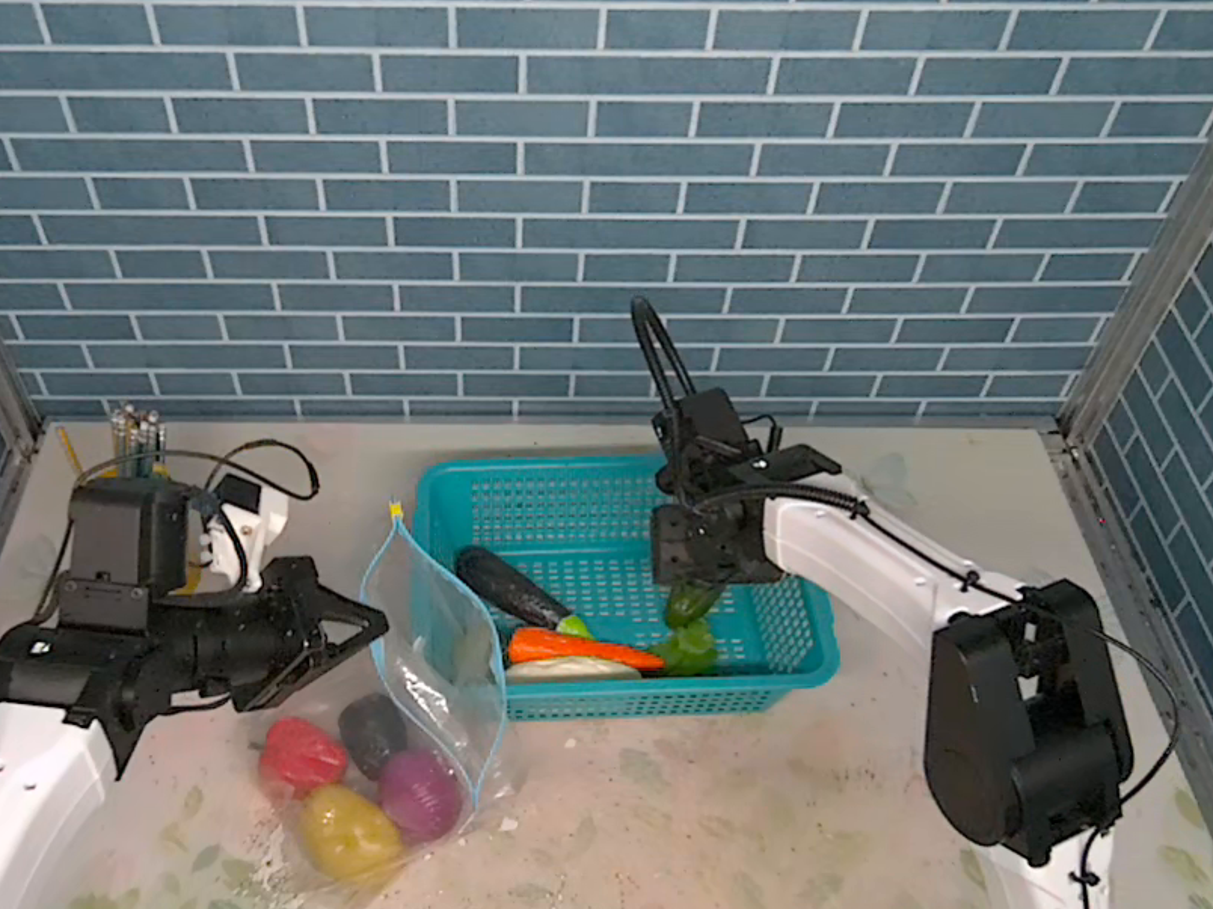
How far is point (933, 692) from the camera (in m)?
0.610
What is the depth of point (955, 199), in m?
1.057
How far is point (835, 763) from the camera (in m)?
0.977
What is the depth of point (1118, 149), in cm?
101.7
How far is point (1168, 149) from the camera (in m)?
1.017
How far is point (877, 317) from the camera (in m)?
1.170
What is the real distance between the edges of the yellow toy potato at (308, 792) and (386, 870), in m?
0.087
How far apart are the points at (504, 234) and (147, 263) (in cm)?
35.8
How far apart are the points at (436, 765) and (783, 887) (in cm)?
30.8
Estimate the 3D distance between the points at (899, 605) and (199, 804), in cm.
60.8
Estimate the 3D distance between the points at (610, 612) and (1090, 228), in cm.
60.0
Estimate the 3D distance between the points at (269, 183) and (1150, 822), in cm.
96.5
